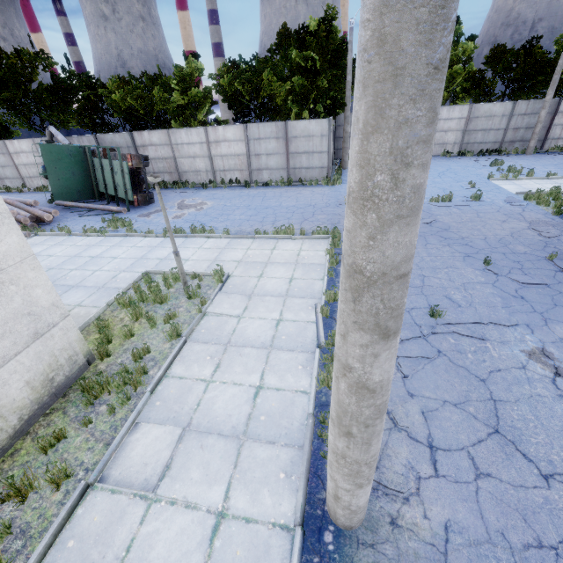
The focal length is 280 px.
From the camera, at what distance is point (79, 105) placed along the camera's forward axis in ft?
74.3

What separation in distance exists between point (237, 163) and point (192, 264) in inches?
490

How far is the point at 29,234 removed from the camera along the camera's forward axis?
1344 centimetres

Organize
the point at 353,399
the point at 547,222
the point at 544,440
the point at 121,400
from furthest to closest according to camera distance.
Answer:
the point at 547,222 → the point at 121,400 → the point at 544,440 → the point at 353,399

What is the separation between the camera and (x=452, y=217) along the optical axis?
476 inches

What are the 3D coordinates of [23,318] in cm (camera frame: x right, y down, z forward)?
(-437, 63, 477)

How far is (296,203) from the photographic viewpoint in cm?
1535

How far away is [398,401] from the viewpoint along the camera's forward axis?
4922 millimetres

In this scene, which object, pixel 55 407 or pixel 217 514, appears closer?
pixel 217 514

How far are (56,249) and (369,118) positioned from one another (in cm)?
1466

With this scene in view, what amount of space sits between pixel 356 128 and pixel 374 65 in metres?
0.25

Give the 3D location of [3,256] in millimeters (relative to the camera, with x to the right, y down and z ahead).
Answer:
(-4389, -395, 4438)

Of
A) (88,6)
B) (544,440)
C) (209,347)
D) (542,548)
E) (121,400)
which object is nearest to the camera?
(542,548)

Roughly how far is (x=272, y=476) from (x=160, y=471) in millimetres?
1647

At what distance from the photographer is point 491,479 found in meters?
3.84

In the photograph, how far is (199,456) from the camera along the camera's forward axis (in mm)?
4324

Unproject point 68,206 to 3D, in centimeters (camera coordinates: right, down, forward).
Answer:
(-1288, -454, 1700)

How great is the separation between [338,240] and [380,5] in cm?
986

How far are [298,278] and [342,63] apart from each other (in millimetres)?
20775

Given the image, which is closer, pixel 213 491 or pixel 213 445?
pixel 213 491

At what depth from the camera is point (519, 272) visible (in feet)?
26.7

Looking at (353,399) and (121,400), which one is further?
(121,400)

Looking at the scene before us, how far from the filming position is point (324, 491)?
3.85 m
